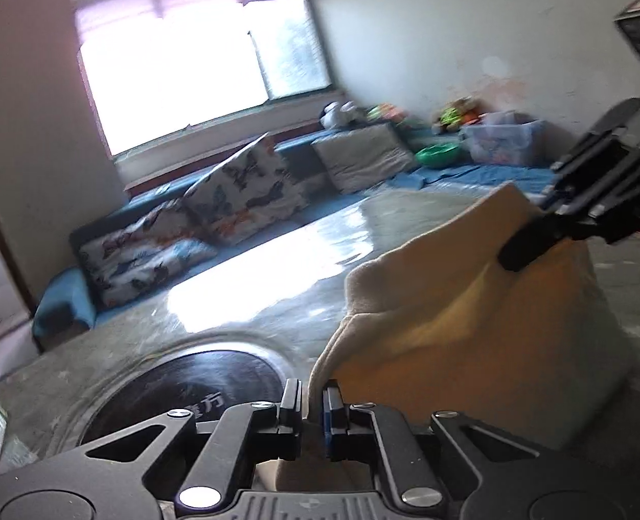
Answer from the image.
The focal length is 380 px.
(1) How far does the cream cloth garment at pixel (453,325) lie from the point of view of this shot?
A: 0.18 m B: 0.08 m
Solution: A
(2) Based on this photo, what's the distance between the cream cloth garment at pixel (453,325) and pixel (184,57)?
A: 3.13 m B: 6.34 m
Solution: A
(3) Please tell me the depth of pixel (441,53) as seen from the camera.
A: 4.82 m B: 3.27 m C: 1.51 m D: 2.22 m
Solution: D
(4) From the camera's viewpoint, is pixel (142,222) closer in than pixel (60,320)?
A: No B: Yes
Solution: A
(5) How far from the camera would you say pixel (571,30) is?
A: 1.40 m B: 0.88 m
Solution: A
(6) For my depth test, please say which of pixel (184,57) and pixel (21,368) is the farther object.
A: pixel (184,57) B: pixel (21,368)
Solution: A
